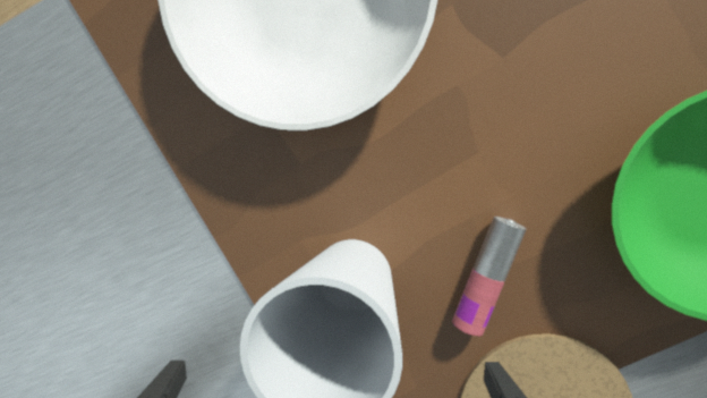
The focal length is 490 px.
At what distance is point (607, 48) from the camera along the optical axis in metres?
0.253

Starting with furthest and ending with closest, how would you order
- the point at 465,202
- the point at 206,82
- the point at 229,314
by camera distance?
the point at 229,314, the point at 465,202, the point at 206,82

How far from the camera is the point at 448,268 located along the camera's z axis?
0.282 metres

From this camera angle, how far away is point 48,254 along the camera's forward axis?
12.52 inches

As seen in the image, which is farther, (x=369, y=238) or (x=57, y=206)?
(x=57, y=206)

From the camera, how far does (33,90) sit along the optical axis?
301mm

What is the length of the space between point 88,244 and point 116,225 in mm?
24

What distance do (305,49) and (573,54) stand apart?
143 millimetres

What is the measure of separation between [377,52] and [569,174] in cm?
12.3

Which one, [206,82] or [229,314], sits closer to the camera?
[206,82]

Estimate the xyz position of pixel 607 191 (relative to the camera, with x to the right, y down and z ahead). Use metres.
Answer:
(0.138, -0.004, 0.264)

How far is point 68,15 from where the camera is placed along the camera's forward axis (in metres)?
0.291

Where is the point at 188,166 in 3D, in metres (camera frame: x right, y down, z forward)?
(-0.099, -0.020, 0.293)

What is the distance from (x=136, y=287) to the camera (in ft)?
1.028

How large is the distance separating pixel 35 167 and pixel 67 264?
6.5cm

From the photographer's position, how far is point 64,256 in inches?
12.47

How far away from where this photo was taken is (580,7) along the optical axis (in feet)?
0.825

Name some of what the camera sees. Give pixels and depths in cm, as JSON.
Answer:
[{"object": "cup", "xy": [326, 332], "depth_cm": 26.3}, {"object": "battery", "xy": [488, 276], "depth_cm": 26.1}]
